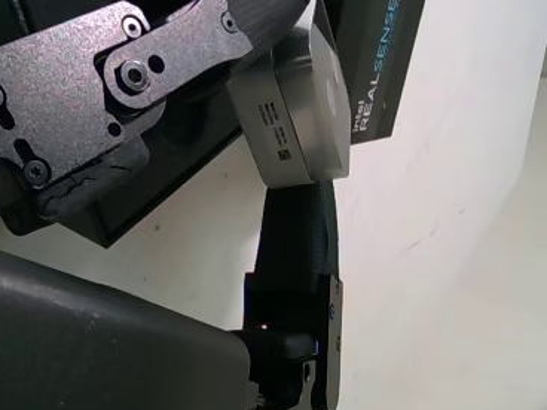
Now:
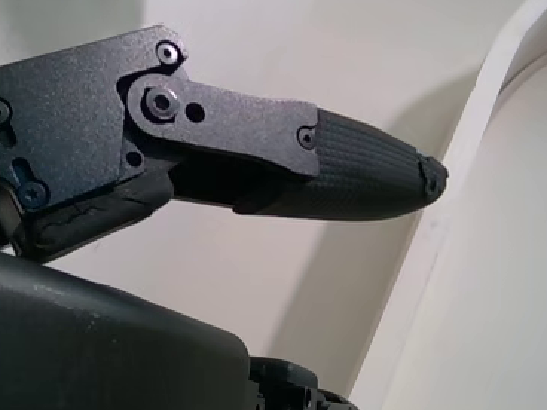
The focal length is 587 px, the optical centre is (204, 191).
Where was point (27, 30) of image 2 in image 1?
hidden
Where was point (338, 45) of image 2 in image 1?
[488, 322]
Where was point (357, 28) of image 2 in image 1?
[510, 305]
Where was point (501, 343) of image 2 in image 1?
out of view
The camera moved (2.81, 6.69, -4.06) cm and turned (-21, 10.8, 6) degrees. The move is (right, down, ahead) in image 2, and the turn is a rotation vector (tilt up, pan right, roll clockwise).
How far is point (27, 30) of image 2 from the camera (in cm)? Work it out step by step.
In image 1: hidden, so can't triangulate
Estimated depth ≈ 32.8 cm
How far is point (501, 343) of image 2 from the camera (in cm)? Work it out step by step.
In image 1: out of view, so can't triangulate
Estimated depth ≈ 74.3 cm
